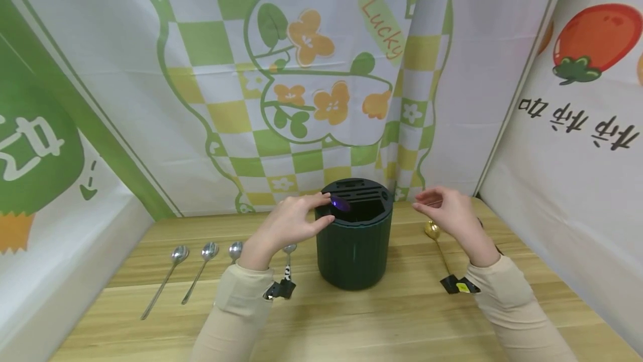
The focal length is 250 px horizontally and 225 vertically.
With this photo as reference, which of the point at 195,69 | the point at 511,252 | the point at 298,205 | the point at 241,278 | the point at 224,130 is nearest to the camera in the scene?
the point at 241,278

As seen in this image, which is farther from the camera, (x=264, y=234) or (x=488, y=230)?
(x=488, y=230)

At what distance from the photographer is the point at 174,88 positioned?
446 millimetres

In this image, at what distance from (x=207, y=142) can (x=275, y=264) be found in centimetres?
34.3

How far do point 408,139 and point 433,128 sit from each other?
68 millimetres

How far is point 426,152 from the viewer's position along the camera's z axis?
0.66 metres

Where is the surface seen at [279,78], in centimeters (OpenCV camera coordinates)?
(-9.4, -21.6, 47.0)

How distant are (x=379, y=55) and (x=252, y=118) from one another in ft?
0.95

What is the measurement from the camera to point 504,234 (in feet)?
2.12

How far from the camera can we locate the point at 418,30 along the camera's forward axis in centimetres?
50.0

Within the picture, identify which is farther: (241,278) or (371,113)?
(371,113)

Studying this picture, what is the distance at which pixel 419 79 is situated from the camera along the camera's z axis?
0.55 m

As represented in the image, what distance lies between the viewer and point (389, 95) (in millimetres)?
532

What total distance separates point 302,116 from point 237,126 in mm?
136

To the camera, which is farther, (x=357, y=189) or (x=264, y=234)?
(x=357, y=189)

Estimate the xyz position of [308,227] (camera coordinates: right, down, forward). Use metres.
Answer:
(-0.031, 0.079, 0.369)

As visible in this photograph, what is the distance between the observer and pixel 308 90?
1.599 feet

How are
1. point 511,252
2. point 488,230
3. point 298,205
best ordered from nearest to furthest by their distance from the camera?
point 298,205 < point 511,252 < point 488,230

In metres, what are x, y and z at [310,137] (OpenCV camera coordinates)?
(-0.043, -0.106, 0.555)

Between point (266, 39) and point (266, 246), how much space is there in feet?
1.26

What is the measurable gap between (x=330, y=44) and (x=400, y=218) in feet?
1.69

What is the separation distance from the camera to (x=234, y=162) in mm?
577

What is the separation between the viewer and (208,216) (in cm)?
75.2
